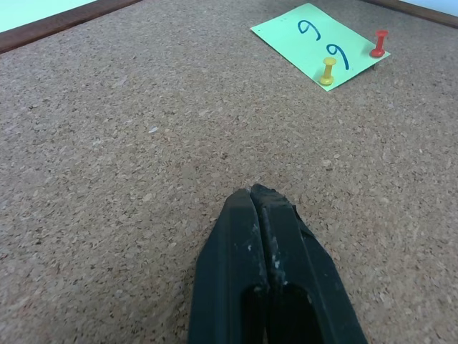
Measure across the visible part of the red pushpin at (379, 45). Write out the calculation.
True span ~ 1.7 cm
Edges: (376, 58), (384, 30)
Span in the image = sqrt((384 - 376)**2 + (58 - 30)**2) = 29 px
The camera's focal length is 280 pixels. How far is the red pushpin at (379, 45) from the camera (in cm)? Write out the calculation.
Depth = focal length * true span / span in the image = 280 * 1.7 / 29 = 16.4 cm
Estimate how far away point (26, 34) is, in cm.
16.7
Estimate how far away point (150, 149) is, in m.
0.119
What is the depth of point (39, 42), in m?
0.166
